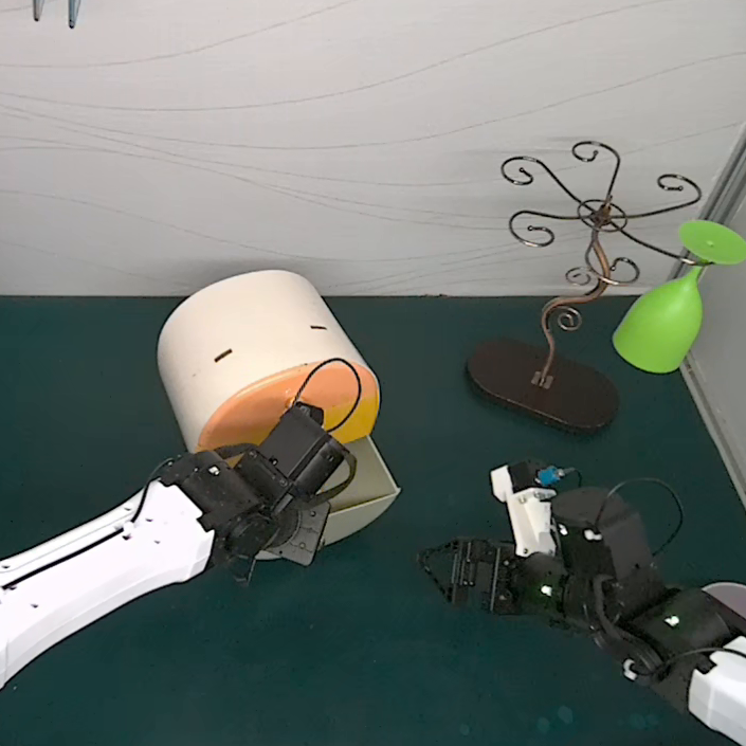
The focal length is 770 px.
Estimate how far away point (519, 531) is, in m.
0.73
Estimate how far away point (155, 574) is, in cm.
54.0
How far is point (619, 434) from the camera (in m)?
1.09
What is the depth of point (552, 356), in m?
1.08
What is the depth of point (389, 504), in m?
0.92
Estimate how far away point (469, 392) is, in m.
1.14
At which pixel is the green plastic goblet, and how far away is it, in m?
(658, 334), 0.888 m
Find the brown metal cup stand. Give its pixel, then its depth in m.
(546, 385), 1.114 m
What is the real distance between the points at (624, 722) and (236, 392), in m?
0.55
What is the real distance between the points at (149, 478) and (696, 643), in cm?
42.6
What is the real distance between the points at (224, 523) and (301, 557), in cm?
19.5
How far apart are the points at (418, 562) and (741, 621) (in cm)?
28.8
